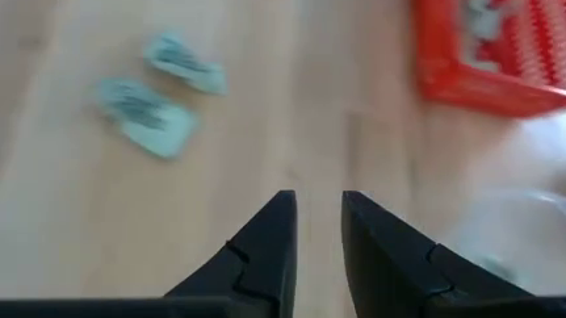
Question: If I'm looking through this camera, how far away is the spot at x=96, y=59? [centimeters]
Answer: It's roughly 23.7 centimeters from the lens.

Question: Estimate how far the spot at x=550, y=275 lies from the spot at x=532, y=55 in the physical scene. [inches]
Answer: approx 6.2 inches

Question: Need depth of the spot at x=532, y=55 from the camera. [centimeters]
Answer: About 31.5 centimeters.

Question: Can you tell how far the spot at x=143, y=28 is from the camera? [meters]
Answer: Estimated at 0.252 meters.

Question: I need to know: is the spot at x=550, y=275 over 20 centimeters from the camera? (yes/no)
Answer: Yes

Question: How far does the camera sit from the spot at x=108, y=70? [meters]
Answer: It's 0.237 meters away.

